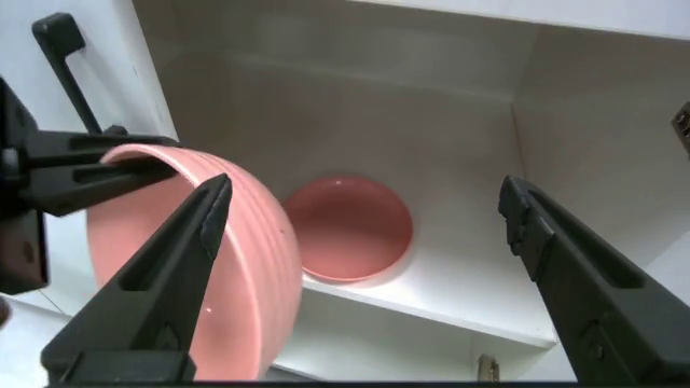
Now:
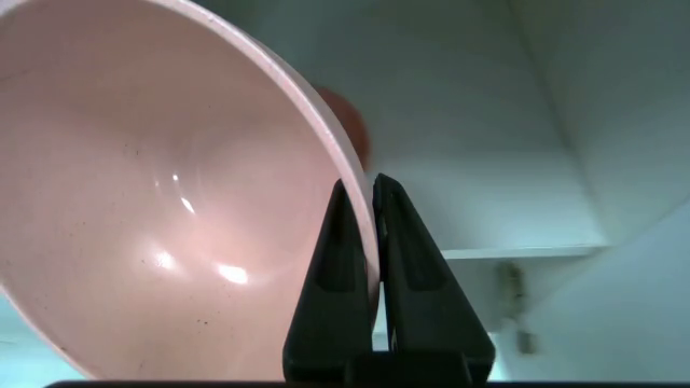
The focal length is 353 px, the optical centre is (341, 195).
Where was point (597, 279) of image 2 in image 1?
[549, 363]
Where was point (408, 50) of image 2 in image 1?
[453, 177]
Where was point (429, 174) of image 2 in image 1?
[451, 261]
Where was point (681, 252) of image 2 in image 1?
hidden
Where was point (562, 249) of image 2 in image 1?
[528, 333]
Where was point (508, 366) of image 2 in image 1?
out of view
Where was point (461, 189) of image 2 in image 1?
[470, 277]
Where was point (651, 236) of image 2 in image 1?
hidden
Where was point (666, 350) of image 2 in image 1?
out of view
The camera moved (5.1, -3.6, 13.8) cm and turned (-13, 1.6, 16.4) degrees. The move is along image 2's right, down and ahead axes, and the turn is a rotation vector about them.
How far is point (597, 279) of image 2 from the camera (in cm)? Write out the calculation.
Same point in image 1: (549, 363)
Lens distortion: small
With the camera's turn undone = (549, 363) rotated by (13, -1.6, -16.4) degrees = (550, 215)
Disparity in y = 215 - 279 = -64 px
Pixels from centre = 215 - 195 = 20 px
Depth = (focal length * move down - pixels from centre * move ahead) / disparity = (353 * (-3.6) - 20 * 13.8) / (-64) = (-1270.8 - 276) / (-64) = -1546.8 / (-64) = 24.2 cm
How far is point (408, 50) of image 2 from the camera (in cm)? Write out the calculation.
Same point in image 1: (453, 177)
Lens distortion: small
With the camera's turn undone = (453, 177) rotated by (13, -1.6, -16.4) degrees = (426, 64)
Disparity in x = 426 - 408 = 18 px
Pixels from centre = 426 - 341 = 85 px
Depth = (focal length * move right - pixels from centre * move ahead) / disparity = (353 * 5.1 - 85 * 13.8) / 18 = (1800.3 - 1173) / 18 = 627.3 / 18 = 34.8 cm
